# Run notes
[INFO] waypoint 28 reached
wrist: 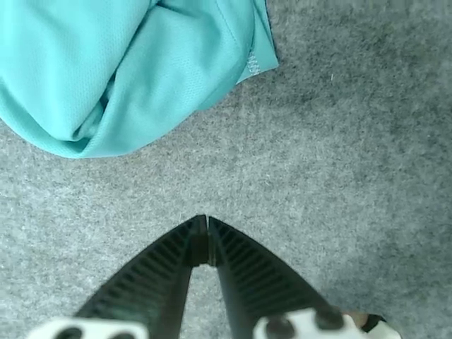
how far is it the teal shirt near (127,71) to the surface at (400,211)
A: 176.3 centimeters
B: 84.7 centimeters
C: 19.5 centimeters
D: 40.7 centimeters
C
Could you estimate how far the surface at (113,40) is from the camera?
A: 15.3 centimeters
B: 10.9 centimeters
A
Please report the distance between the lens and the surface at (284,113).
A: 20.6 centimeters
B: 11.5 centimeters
A
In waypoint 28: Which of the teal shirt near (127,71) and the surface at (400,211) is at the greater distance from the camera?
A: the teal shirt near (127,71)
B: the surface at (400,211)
B
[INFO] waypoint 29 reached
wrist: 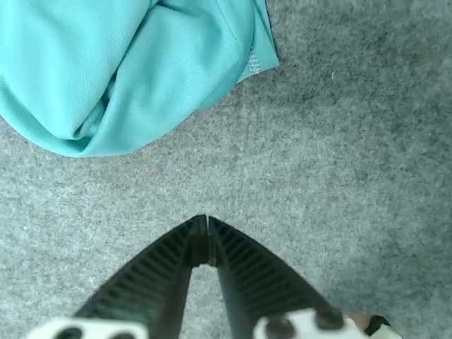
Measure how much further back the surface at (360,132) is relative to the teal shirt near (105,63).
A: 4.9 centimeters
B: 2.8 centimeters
A
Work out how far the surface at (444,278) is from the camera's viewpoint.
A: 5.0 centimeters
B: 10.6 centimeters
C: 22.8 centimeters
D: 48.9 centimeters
C
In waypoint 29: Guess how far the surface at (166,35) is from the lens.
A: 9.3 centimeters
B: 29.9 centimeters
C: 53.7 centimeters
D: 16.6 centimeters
D
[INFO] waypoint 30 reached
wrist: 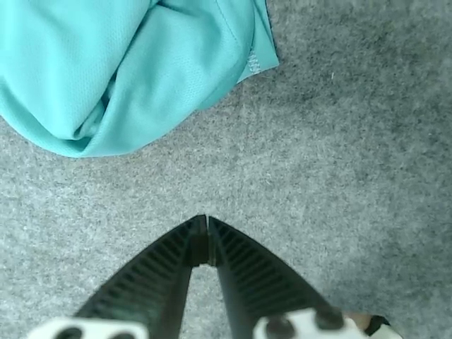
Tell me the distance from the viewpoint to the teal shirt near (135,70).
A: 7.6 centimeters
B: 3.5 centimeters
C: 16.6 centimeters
C
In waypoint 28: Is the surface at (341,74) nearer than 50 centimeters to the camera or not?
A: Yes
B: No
A
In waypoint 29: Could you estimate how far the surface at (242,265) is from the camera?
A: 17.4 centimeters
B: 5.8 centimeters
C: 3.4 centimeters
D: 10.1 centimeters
D
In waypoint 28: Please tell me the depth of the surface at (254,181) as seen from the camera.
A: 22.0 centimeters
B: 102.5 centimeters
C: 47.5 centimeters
A
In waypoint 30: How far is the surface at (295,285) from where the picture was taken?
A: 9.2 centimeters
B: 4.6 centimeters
A
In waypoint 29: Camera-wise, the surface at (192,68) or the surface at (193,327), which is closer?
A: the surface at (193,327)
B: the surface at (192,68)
B
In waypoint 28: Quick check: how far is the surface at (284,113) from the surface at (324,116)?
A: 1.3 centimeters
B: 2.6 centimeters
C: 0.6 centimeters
B
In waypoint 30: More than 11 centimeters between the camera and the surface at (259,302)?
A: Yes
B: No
B
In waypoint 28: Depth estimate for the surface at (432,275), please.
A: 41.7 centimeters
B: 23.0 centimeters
B
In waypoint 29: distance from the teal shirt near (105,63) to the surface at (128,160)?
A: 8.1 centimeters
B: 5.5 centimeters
A
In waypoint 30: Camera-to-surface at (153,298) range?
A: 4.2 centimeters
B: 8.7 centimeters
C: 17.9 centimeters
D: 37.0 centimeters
B
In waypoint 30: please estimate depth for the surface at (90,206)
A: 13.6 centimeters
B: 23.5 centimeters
B
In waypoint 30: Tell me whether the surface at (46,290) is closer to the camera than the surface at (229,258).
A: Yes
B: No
B
